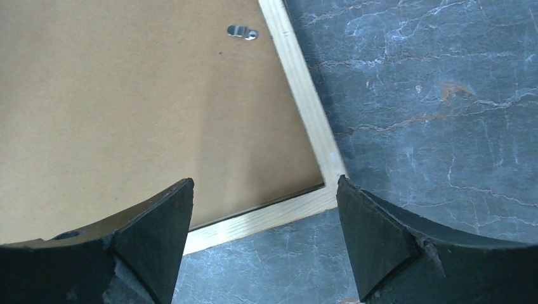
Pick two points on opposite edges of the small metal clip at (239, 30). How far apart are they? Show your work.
True size ≈ 2.3 cm
Opposite edges: (228, 28), (257, 35)
Apparent size = sqrt((257 - 228)^2 + (35 - 28)^2) = 30 px
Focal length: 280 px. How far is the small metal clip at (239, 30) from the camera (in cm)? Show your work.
Distance from the camera = focal length * true size / apparent size = 280 * 2.3 / 30 = 21.5 cm
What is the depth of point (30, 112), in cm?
23.4
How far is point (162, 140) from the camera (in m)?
0.210
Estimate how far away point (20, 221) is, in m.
0.238
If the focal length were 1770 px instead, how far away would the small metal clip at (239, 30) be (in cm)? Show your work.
Distance from the camera = focal length * true size / apparent size = 1770 * 2.3 / 30 = 135.7 cm
